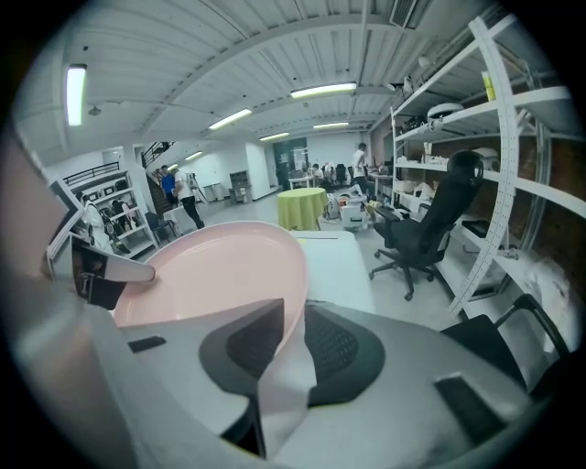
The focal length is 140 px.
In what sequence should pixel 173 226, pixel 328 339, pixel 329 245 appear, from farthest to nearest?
pixel 173 226 > pixel 329 245 > pixel 328 339

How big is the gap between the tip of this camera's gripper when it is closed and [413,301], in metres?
1.358

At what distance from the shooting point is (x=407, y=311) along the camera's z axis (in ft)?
2.605

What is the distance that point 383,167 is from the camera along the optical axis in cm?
331.4

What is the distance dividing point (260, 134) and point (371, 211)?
17.326 feet

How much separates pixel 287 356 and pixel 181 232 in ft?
12.211

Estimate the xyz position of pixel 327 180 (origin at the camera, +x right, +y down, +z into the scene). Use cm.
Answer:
(133.8, -193.8, 509.8)

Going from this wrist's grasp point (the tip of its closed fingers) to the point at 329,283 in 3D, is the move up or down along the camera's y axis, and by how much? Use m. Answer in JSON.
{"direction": "down", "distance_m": 0.043}

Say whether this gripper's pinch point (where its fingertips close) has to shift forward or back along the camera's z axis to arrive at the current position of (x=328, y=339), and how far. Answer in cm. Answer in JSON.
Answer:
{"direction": "back", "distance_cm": 3.4}

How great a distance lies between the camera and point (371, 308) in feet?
0.582

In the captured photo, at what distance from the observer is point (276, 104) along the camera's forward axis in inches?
111.24

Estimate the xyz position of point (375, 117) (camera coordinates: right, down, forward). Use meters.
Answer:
(2.952, -4.025, 3.639)

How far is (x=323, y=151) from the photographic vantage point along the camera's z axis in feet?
17.029

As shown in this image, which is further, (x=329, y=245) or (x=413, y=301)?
(x=413, y=301)

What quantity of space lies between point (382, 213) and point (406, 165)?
4.497 feet

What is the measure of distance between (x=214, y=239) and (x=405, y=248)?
1.134 metres

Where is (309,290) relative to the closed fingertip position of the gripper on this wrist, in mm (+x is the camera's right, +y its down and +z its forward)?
(37, 51, 121)

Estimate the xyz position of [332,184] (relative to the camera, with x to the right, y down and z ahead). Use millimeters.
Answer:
(1590, -1841, 5223)

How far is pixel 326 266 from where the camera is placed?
0.282 m

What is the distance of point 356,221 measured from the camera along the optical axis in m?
1.939

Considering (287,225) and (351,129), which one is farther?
(351,129)

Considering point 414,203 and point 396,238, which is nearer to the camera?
point 396,238

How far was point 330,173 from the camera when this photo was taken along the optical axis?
4.988 m

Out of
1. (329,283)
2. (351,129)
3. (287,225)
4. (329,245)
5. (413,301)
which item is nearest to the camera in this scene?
(329,283)

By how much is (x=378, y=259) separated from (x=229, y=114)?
4.766 m

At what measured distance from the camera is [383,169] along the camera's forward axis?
11.039ft

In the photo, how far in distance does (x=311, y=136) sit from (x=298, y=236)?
6.086 m
